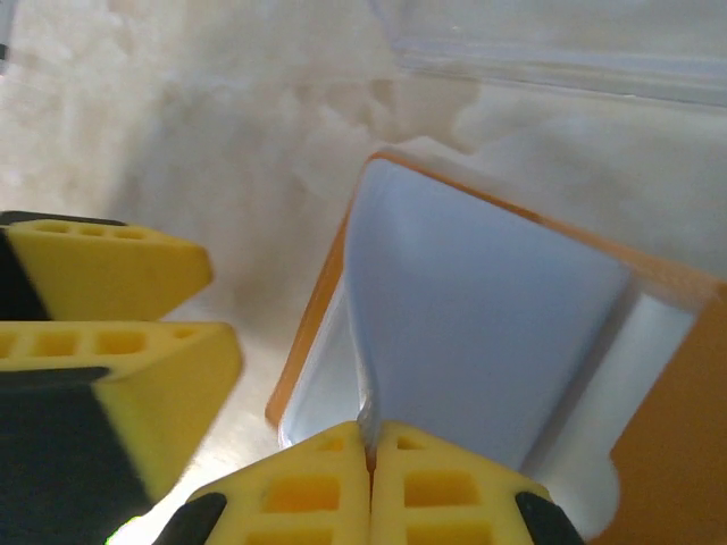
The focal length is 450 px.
[INFO] nearer the camera, pixel (610, 217) or pixel (75, 224): pixel (610, 217)
[INFO] pixel (158, 528) z-depth: 0.22 m
[INFO] depth to pixel (569, 366): 0.11 m
[INFO] pixel (457, 375) camera distance: 0.12 m
[INFO] 3D dist pixel (75, 224) to pixel (457, 375): 0.14 m
